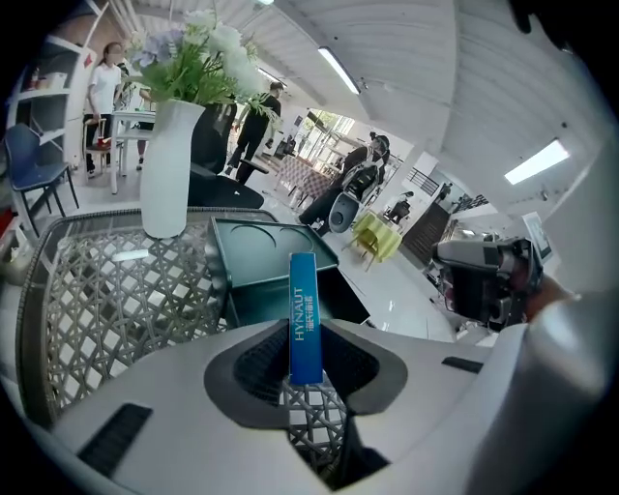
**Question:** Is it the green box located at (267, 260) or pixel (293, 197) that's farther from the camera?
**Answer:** pixel (293, 197)

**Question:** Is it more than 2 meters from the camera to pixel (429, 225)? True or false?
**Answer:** true

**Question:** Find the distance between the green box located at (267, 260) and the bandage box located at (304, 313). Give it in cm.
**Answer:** 15.2 centimeters

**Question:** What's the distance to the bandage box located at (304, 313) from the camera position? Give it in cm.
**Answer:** 9.4 centimeters

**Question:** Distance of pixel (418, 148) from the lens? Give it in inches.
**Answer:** 99.9 inches

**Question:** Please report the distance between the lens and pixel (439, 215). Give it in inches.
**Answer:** 172.5 inches

